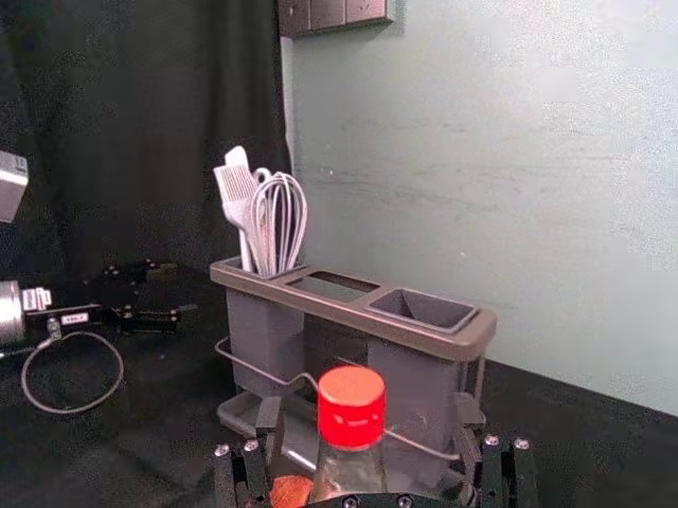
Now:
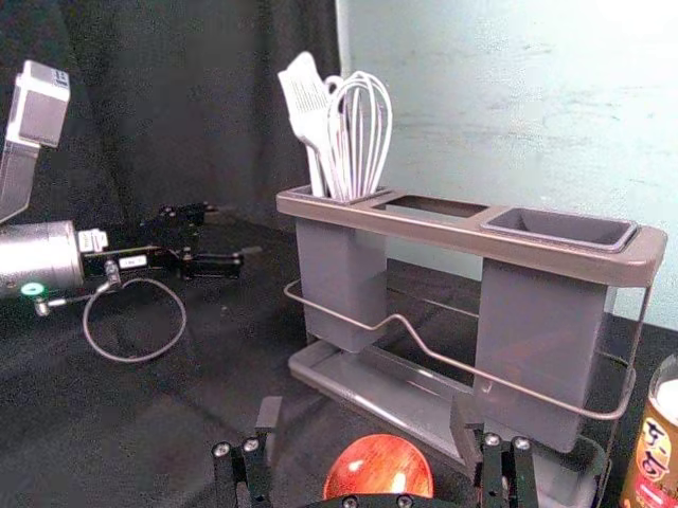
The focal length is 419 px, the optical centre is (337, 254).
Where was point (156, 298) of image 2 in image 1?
[95, 348]
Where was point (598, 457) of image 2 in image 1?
[463, 490]
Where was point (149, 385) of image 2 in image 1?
[83, 435]
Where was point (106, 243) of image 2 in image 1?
[49, 302]
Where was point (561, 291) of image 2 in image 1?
[421, 360]
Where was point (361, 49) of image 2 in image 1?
[305, 112]
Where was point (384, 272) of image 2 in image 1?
[301, 333]
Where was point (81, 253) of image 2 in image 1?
[24, 312]
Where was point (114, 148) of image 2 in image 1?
[61, 195]
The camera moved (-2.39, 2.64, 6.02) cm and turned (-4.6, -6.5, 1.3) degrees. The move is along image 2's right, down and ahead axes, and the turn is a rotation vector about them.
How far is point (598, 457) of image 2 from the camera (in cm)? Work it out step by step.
In image 1: (463, 490)
Lens distortion: small
Without the rotation = (463, 490) rotated by (4.6, 6.5, -1.3) degrees = (515, 453)
Disparity in x = 515 - 598 = -83 px
Pixels from centre = 515 - 337 = 178 px
Depth = (focal length * move right - pixels from centre * move ahead) / disparity = (419 * (-2.39) - 178 * 6.02) / (-83) = (-1001.41 - 1071.56) / (-83) = -2072.97 / (-83) = 25.0 cm
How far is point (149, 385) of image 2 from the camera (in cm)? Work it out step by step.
In image 1: (83, 435)
Lens distortion: small
Without the rotation = (83, 435) rotated by (4.6, 6.5, -1.3) degrees = (154, 392)
Disparity in y = 392 - 385 = 7 px, too small to triangulate
Estimated depth: about 36.1 cm
